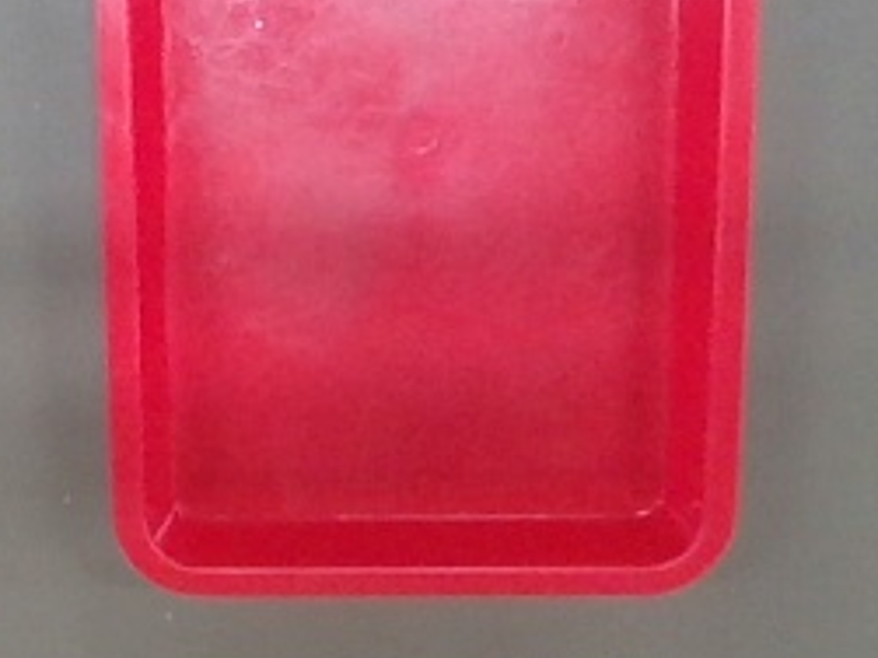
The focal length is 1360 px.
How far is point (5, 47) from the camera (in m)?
0.58
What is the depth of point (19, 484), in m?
0.61
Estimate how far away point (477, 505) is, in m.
0.60
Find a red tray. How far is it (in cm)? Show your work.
Position in the image: (425, 183)
Edges: (103, 192), (753, 192)
Span in the image = 753 - 103 = 650 px
Actual span ≈ 26.2 cm
Distance from the camera = focal length · actual span / span in the image = 1360 · 26.2 / 650 = 54.8 cm
